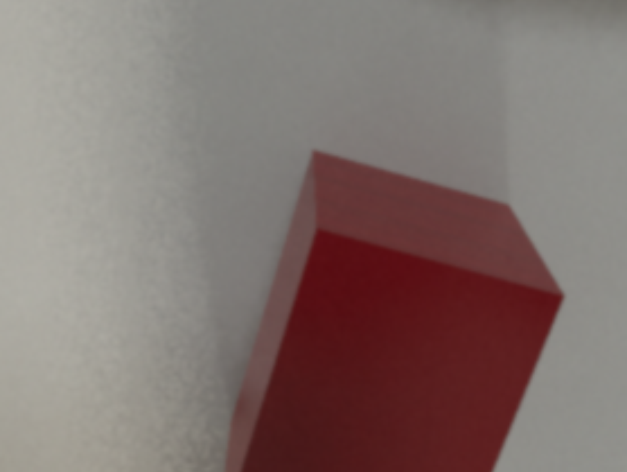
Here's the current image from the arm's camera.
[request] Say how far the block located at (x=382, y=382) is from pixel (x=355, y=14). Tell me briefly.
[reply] About 5.3 centimetres apart.
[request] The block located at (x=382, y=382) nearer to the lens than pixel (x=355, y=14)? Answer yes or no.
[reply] Yes
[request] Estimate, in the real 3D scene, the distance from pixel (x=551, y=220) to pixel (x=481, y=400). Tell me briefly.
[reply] Estimated: 4.0 centimetres.
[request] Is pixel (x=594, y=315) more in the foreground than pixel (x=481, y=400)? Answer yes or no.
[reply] No
